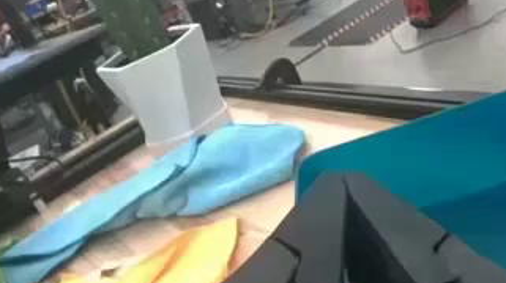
to avoid bumping into the cloth @ (186, 269), should the gripper go left or right?
A: left B: right
B: right
quick one: in the image, would the light blue towel @ (232, 162) go down or up to get to the cloth @ (186, 269)?
A: down B: up
A: down
Direction to move the light blue towel @ (232, 162) so it's aligned with the gripper (right/left, image frame)?
A: right B: left
A: right
